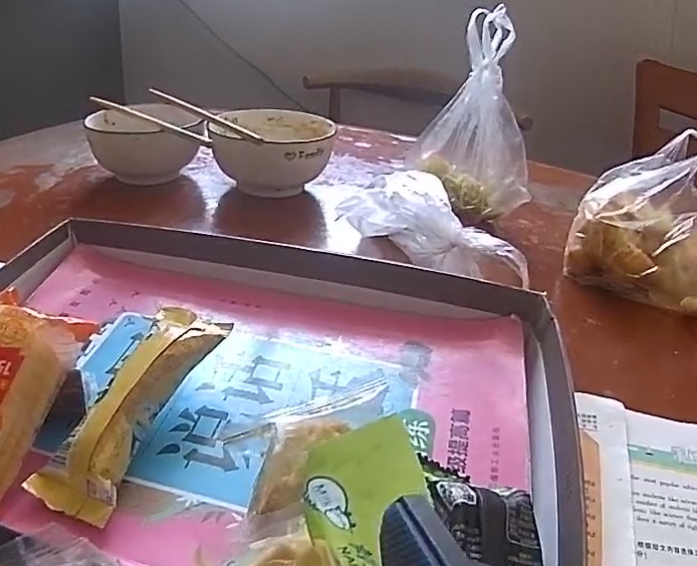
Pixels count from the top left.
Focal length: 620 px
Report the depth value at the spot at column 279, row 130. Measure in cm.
57.6 cm.
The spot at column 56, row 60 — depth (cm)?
108.3 cm.
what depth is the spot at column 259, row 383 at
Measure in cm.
29.5 cm.
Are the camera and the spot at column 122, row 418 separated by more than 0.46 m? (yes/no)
No.
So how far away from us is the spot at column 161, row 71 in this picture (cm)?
136.6 cm.
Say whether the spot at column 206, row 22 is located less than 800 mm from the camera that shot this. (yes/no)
No.
